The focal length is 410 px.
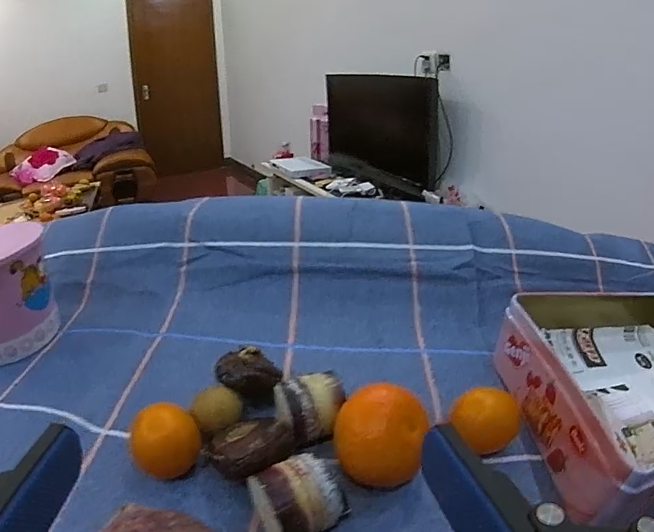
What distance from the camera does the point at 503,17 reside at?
1187 mm

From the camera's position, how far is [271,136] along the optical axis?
3.237 metres

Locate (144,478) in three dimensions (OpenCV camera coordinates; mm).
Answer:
(-85, 101, 163)

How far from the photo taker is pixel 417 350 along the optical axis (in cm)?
27.0

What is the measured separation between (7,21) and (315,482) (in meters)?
4.620

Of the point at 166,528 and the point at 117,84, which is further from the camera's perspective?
the point at 117,84

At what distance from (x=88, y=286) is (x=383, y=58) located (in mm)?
1921

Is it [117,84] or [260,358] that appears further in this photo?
[117,84]

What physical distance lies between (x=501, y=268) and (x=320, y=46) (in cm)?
241.6

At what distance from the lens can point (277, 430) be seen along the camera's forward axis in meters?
0.166

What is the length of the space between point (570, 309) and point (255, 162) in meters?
3.642

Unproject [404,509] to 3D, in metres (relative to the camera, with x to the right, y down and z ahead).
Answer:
(0.040, 0.107, 0.161)

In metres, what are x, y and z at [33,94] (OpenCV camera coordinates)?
(-2.725, -1.795, 3.010)

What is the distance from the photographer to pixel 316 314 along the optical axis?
295 mm

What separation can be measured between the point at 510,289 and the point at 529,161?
119.1cm

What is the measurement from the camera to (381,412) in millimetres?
167

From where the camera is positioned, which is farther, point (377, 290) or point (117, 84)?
point (117, 84)

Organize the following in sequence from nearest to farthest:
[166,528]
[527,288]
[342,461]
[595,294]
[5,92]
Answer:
[166,528]
[342,461]
[595,294]
[527,288]
[5,92]

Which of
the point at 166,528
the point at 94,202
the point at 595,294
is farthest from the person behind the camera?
the point at 94,202

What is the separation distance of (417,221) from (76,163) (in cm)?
334.4

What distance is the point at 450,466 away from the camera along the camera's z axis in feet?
0.297

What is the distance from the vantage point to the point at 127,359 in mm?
241

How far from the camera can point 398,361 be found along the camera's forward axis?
26.0 cm
